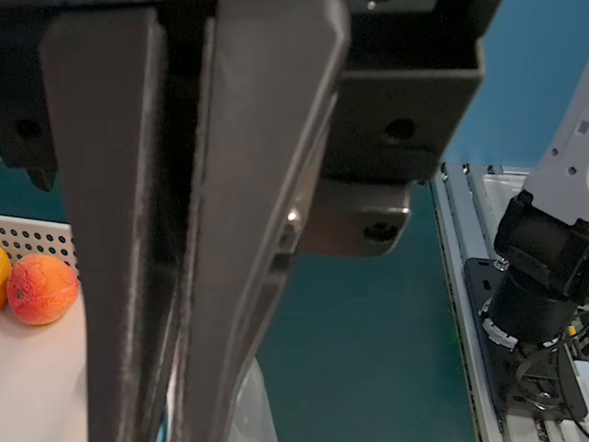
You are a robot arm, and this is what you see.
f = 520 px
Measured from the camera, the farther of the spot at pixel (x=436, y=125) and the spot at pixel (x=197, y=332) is the spot at pixel (x=436, y=125).
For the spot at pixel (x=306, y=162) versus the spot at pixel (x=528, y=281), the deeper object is the spot at pixel (x=528, y=281).
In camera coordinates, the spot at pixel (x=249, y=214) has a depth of three inches.
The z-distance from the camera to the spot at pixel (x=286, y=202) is three inches.
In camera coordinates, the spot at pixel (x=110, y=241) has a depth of three inches.
